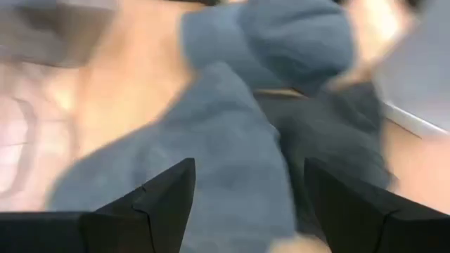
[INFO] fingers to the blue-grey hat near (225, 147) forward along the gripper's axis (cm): 8
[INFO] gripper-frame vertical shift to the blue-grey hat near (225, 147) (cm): down: 3
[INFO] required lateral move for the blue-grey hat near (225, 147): left
